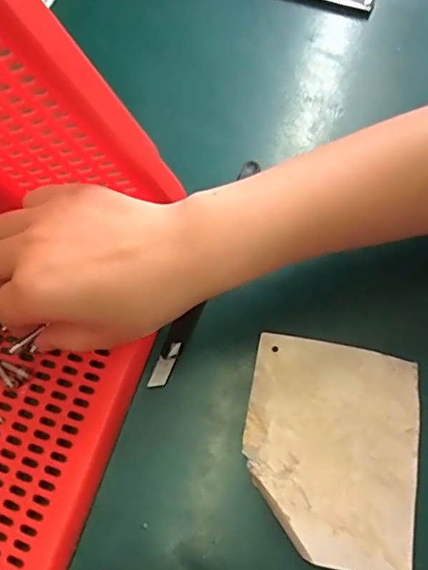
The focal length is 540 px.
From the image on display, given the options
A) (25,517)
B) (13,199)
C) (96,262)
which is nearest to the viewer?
(96,262)

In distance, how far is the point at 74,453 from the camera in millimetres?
281

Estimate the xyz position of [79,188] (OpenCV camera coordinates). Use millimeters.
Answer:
(-67, -48, 270)

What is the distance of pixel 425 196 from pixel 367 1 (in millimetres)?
214

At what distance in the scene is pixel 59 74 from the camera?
0.24 metres

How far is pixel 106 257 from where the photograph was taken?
24.3 centimetres

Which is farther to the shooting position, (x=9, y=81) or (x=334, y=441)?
(x=334, y=441)

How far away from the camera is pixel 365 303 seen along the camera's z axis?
33.3 centimetres

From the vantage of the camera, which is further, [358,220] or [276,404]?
[276,404]

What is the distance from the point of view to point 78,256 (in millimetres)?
244

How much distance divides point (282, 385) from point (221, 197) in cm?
10.8

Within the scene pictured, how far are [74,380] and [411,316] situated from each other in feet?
0.67

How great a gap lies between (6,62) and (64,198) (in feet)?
0.21

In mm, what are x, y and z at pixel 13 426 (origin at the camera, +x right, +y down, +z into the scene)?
(-111, 78, 296)

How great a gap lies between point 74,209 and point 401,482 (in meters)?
0.21

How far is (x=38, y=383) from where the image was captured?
0.30m

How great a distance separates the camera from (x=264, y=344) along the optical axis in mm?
300

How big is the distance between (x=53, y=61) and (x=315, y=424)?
0.704 feet

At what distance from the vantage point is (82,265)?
0.24m

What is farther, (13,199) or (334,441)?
(13,199)

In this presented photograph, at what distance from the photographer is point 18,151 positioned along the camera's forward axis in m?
0.29

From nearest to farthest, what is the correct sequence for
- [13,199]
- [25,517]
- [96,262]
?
[96,262] → [25,517] → [13,199]

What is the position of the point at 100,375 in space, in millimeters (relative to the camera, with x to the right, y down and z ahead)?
(-63, 50, 297)
